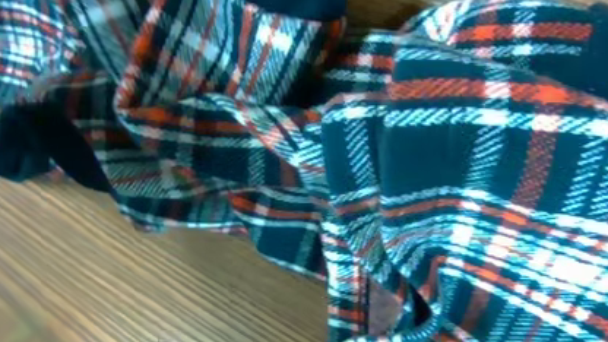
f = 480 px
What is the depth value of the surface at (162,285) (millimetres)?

300 mm

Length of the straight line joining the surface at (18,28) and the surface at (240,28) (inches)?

7.2 in

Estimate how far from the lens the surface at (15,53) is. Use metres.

0.293 m

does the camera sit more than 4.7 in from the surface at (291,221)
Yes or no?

yes

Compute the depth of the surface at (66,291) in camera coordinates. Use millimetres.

350 mm

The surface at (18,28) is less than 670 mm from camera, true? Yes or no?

yes

